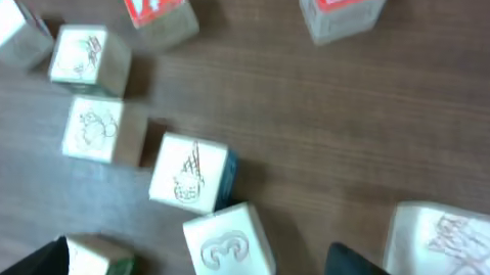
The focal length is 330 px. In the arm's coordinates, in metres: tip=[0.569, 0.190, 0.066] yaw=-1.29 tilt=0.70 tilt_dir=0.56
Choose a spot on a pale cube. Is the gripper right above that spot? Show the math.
Pale cube: at (234, 265)
Going straight down, the gripper lands at: (221, 246)
Offset right in the image ≈ 0.005 m
Offset up in the image ≈ -0.007 m
Image right, in the arm's axes = (cos(yaw), sin(yaw)) = (cos(-1.29), sin(-1.29)) = (0.277, -0.961)
Image up, in the arm's axes = (-sin(yaw), cos(yaw)) = (0.961, 0.277)
Move = offset right * image right + offset up * image up = 0.005 * (0.277, -0.961) + (-0.007) * (0.961, 0.277) = (-0.005, -0.007) m
New position = tip + move = (0.569, 0.190) + (-0.005, -0.007) = (0.564, 0.183) m
Length of the move = sqrt((-0.005)^2 + (-0.007)^2) = 0.009 m
Lined up (within 0.02 m)? 0.009 < 0.02, so yes
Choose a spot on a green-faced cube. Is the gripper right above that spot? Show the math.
Green-faced cube: at (102, 262)
Going straight down, the gripper lands at: (221, 246)
Offset right in the image ≈ -0.053 m
Offset up in the image ≈ -0.008 m
Image right, in the arm's axes = (cos(yaw), sin(yaw)) = (cos(-1.29), sin(-1.29)) = (0.277, -0.961)
Image up, in the arm's axes = (-sin(yaw), cos(yaw)) = (0.961, 0.277)
Move = offset right * image right + offset up * image up = -0.053 * (0.277, -0.961) + (-0.008) * (0.961, 0.277) = (-0.022, 0.049) m
New position = tip + move = (0.569, 0.190) + (-0.022, 0.049) = (0.547, 0.239) m
Length of the move = sqrt((-0.022)^2 + 0.049^2) = 0.054 m
Lined up (within 0.02 m)? 0.054 >= 0.02, so no
